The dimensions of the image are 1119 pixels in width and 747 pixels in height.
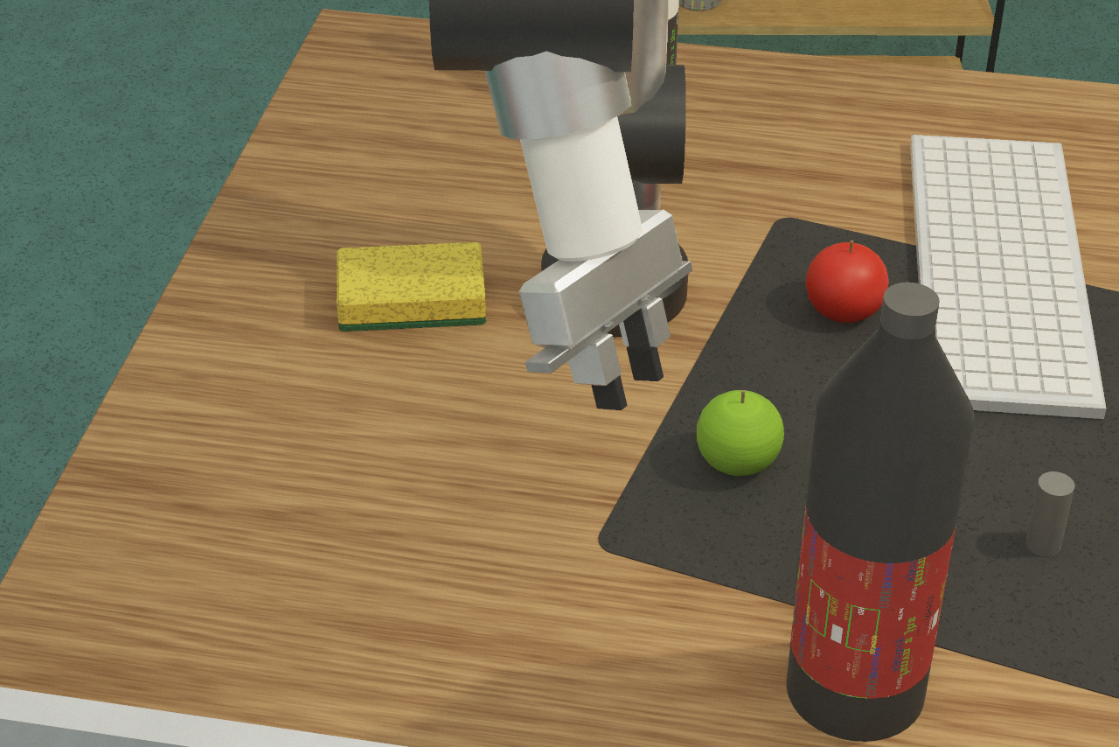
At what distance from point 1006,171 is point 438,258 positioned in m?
0.497

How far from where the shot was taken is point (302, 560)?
1.359 meters

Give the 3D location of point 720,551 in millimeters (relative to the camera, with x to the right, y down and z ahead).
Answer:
(110, 122, 1365)

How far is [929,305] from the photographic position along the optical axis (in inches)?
42.09

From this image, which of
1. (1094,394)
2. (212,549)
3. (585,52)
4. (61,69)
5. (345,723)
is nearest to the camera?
(585,52)

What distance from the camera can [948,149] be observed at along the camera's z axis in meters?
1.725

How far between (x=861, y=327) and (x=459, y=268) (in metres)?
0.318

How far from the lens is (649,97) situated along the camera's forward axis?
1445mm

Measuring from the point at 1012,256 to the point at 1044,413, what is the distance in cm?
17.8

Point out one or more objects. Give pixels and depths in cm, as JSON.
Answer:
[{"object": "keyboard", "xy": [1006, 274], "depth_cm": 158.3}, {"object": "cylinder", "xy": [1050, 513], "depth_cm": 133.7}]

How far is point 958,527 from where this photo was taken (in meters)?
1.384

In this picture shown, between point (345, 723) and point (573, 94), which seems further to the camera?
point (345, 723)

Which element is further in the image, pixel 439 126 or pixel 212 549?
pixel 439 126

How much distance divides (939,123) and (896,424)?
763mm

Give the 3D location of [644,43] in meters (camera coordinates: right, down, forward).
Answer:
(0.060, -0.234, 1.415)

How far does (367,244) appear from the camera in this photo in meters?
1.643

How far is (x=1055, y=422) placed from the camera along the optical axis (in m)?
1.471

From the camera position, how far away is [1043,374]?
4.876ft
